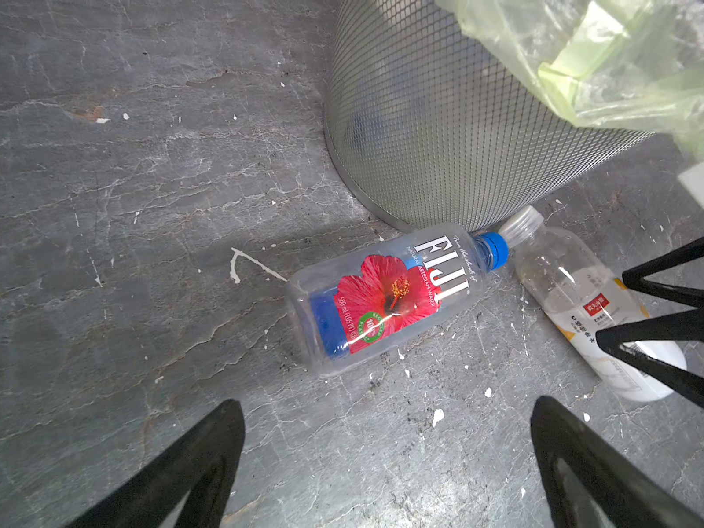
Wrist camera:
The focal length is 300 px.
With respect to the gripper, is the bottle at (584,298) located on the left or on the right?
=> right
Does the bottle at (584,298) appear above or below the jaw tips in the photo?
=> above
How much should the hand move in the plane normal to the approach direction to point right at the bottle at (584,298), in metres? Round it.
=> 0.18 metres to the right / 0.06 metres down
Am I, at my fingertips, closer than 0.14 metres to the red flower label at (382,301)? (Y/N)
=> Y
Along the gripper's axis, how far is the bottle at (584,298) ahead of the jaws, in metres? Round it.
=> about 0.16 metres
